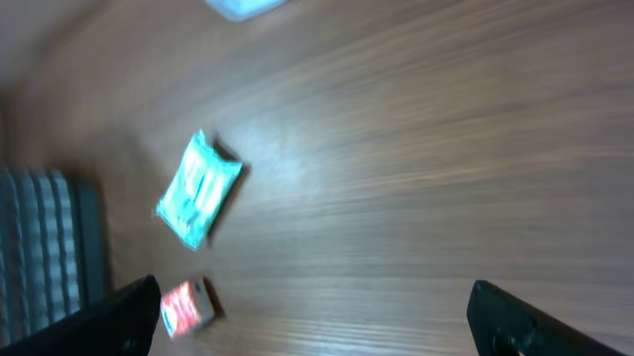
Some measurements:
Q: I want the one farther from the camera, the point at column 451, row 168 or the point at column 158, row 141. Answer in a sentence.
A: The more distant is the point at column 158, row 141.
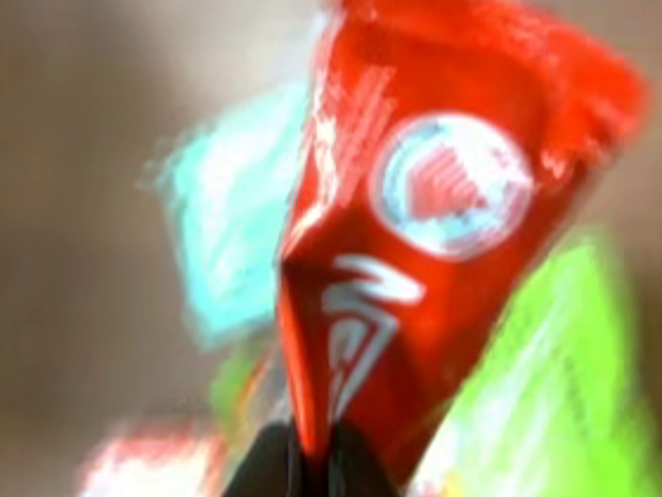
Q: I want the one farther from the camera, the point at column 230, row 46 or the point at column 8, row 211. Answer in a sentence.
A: The more distant is the point at column 8, row 211.
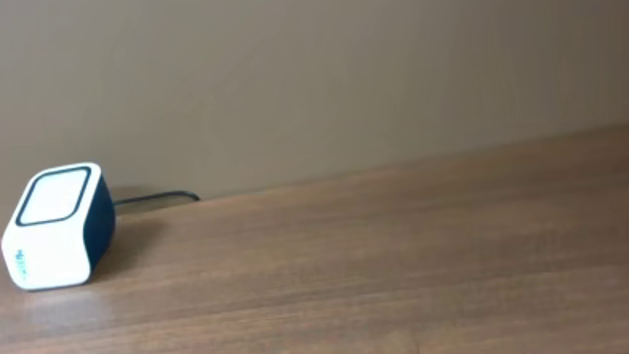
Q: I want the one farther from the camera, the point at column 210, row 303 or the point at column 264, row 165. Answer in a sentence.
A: The more distant is the point at column 264, row 165.
